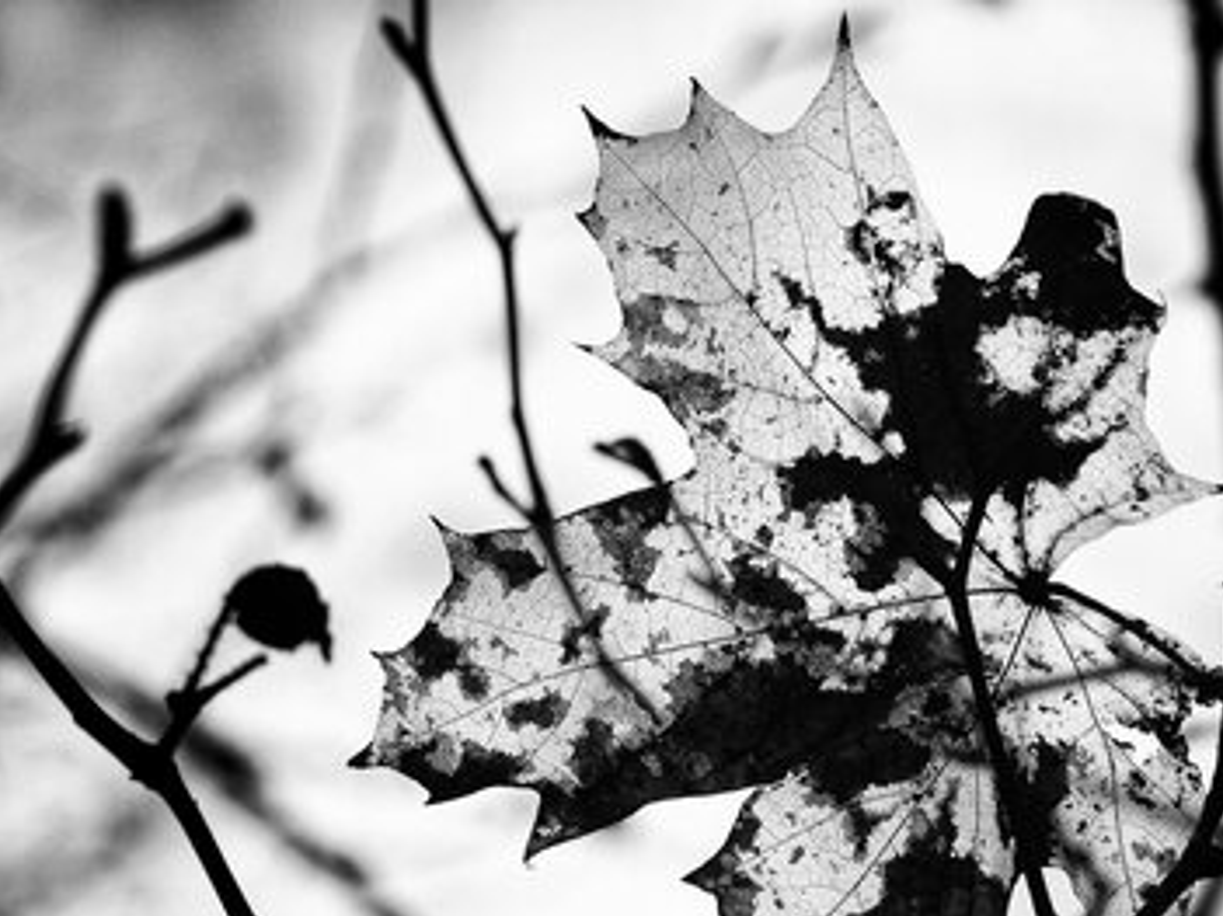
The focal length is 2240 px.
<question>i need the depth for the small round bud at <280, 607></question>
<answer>approximately 32 cm</answer>
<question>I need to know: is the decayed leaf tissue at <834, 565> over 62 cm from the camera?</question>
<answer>no</answer>
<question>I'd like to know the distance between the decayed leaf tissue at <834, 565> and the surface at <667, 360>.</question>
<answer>approximately 3 cm</answer>
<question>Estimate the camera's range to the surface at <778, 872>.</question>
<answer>approximately 29 cm</answer>
